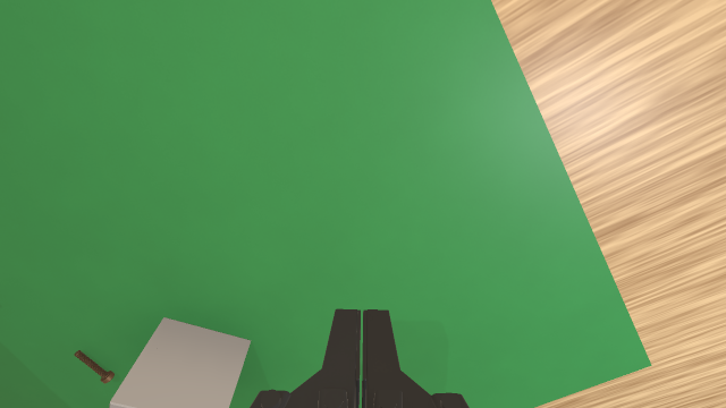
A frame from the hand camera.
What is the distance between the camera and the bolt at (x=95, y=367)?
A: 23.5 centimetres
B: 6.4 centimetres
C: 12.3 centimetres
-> A
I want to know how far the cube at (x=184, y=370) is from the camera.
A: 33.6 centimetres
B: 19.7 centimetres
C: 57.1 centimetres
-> B
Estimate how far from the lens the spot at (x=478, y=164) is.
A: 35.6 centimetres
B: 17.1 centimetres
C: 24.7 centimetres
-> B
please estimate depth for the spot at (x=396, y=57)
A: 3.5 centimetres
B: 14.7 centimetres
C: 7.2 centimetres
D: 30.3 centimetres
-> B
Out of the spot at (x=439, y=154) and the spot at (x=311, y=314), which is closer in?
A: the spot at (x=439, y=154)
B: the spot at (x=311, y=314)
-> A
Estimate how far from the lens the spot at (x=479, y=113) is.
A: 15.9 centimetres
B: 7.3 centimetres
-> A
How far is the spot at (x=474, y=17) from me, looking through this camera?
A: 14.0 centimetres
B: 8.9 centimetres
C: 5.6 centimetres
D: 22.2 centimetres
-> A
